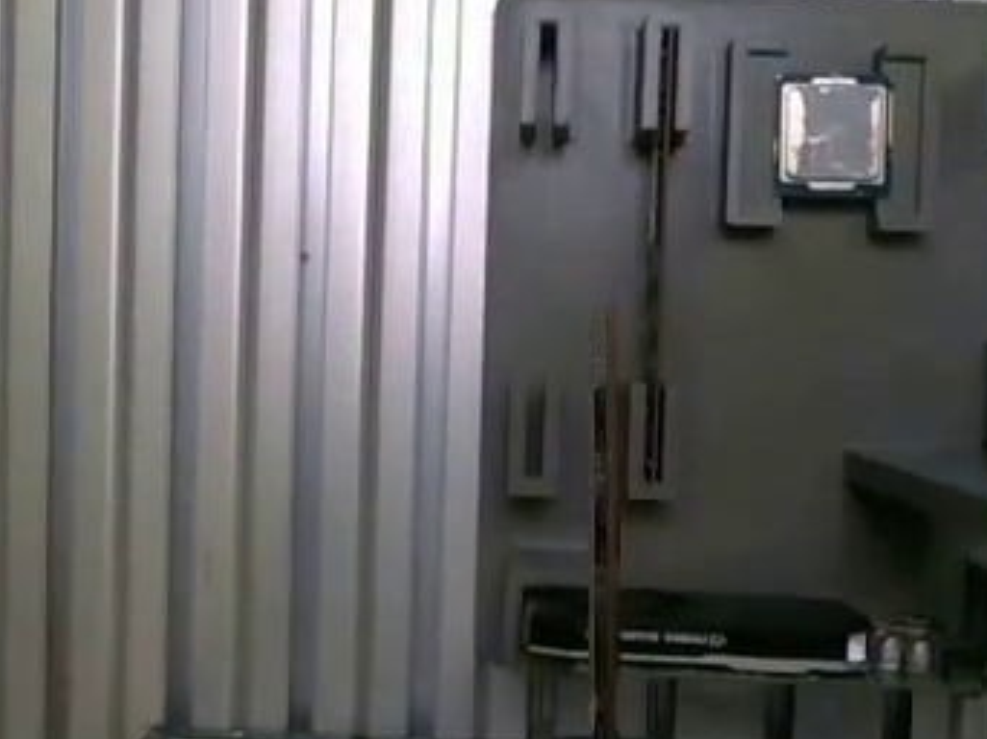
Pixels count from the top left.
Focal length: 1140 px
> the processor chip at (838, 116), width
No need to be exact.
3 cm
